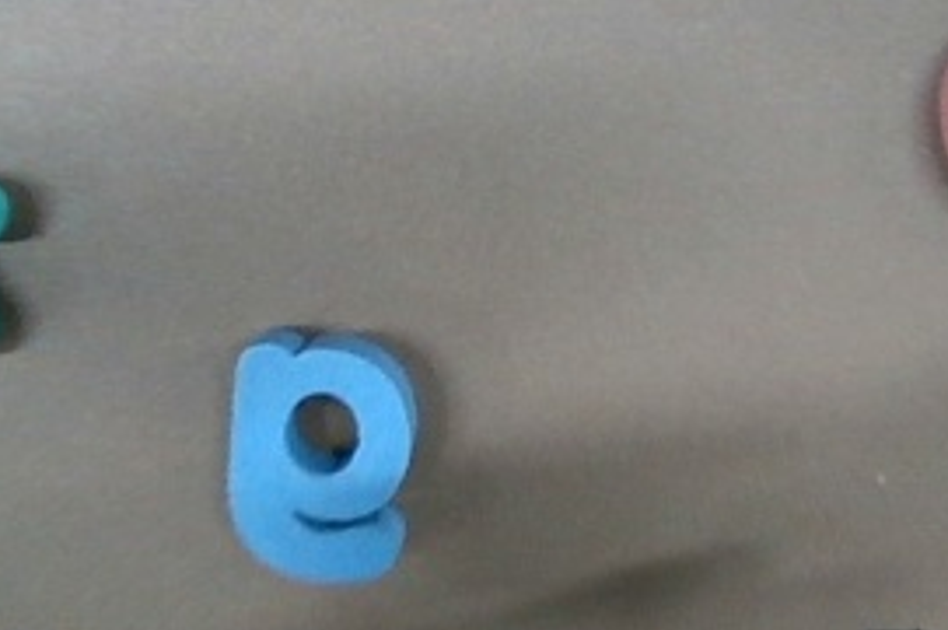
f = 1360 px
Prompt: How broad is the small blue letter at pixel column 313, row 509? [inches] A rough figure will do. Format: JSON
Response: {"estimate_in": 1}

